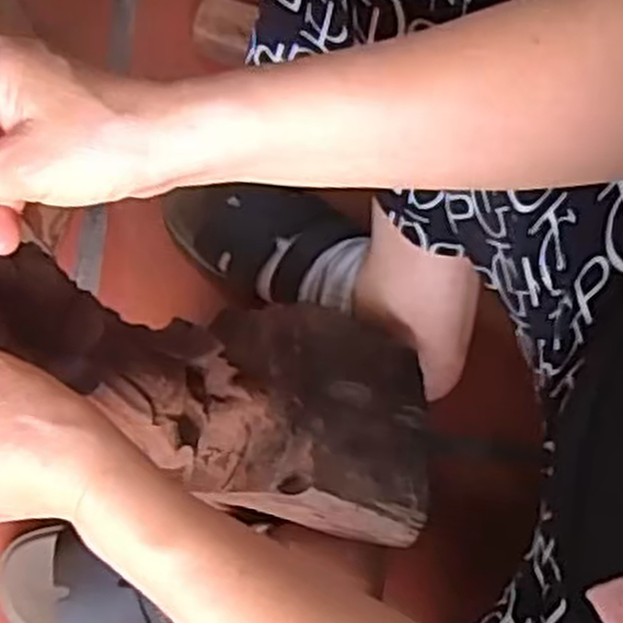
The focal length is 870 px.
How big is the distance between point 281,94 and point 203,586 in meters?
0.189

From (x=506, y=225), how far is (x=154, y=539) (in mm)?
234

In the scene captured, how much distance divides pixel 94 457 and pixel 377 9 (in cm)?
25.5

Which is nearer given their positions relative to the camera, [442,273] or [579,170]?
[579,170]

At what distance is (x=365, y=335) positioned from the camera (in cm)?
53.2

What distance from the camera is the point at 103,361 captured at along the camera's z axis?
1.388ft

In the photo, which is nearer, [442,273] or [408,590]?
[442,273]

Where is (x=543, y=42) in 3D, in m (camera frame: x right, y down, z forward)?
(0.082, -0.095, 0.328)

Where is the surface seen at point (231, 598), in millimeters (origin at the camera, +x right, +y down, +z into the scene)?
(-30, 108, 316)

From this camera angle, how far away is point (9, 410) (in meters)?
0.334

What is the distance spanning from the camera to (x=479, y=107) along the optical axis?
0.337 meters

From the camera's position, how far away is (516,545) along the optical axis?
623 mm

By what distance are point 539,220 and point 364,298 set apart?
15.9 centimetres

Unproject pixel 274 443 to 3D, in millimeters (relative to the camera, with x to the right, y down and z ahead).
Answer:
(-21, 73, 469)

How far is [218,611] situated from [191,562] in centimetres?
2.1

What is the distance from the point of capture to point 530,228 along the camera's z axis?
43.4 cm

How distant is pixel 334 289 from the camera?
0.582 metres

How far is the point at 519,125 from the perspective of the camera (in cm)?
34.0

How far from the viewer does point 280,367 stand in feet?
1.600

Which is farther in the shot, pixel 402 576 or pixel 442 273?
pixel 402 576

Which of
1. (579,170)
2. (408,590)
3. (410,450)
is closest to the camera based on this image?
(579,170)

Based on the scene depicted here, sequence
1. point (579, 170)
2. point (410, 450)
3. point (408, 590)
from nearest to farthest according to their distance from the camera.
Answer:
point (579, 170) → point (410, 450) → point (408, 590)

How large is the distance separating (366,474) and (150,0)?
0.475 meters
